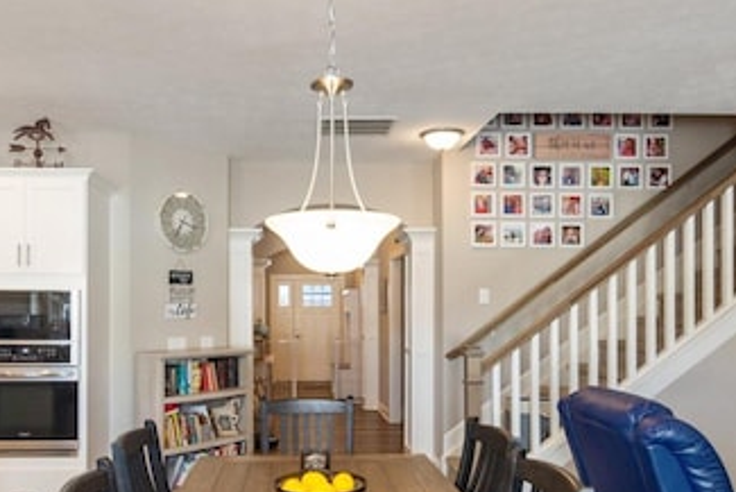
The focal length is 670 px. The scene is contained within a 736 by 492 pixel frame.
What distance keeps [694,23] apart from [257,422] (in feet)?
18.0

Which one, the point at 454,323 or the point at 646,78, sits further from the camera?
the point at 454,323

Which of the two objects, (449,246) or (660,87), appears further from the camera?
(449,246)

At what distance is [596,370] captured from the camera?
13.9 feet

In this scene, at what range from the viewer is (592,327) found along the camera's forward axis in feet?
13.8

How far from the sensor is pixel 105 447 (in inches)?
172

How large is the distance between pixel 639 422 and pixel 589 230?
3.11m

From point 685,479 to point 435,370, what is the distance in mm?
3046

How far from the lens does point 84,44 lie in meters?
3.12

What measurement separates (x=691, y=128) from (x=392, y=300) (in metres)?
3.47

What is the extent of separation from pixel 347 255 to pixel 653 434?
1280 millimetres

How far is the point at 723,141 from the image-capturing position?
546 centimetres

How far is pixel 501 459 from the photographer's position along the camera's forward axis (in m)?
2.18

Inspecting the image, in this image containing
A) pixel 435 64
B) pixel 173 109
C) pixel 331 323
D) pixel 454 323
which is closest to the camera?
pixel 435 64

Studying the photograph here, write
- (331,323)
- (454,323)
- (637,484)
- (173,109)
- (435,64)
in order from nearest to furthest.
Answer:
(637,484), (435,64), (173,109), (454,323), (331,323)

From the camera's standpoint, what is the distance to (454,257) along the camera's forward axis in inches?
206

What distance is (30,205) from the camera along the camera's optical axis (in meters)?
3.97

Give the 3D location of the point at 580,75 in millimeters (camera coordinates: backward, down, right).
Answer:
(-3735, -881, 1107)

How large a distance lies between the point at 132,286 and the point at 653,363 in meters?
3.50

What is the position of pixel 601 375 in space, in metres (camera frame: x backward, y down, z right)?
(-4.63, 0.89, 1.56)

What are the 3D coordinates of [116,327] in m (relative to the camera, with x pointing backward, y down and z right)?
(-4.58, 0.58, -1.78)

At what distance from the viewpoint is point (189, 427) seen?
458 cm

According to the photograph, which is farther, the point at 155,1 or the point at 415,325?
the point at 415,325
